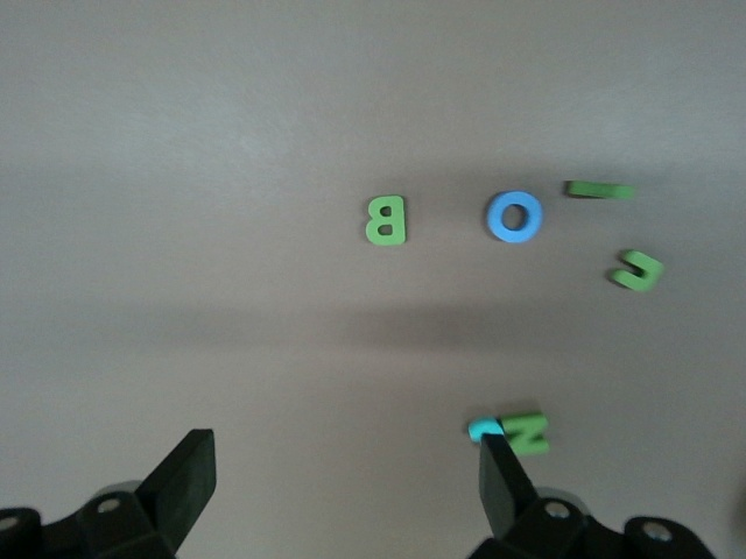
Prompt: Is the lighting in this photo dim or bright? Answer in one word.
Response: Dim

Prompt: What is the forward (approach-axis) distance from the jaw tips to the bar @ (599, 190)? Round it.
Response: 12 centimetres

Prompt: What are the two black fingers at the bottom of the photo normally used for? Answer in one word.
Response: Gripping

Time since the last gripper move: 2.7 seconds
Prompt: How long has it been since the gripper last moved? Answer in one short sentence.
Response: It has been 2.7 seconds since the gripper last moved.

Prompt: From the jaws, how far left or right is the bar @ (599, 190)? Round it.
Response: Right: 15 centimetres

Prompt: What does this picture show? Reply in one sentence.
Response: Several green and blue letter-shaped pieces lie on a plain grey surface, with two black gripper fingers at the bottom of the view.

